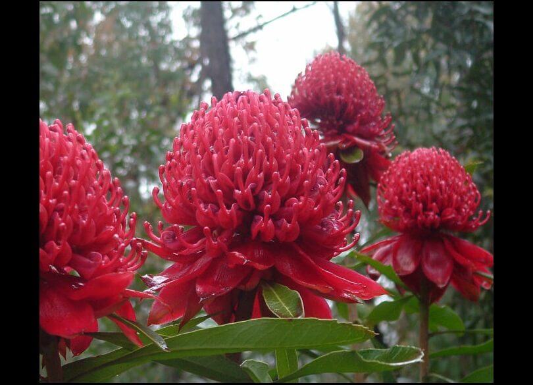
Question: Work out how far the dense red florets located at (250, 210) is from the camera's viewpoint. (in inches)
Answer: The dense red florets located at (250, 210) sits about 17.4 inches away.

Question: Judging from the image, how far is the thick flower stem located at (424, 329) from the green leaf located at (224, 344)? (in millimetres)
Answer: Straight line: 252 millimetres.

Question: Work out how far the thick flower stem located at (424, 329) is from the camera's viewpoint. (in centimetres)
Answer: The thick flower stem located at (424, 329) sits about 59.6 centimetres away.

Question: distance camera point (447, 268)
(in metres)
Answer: 0.579 metres or so.

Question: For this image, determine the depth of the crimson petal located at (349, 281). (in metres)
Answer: It's roughly 0.438 metres from the lens.

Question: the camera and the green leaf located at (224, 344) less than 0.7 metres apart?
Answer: Yes.

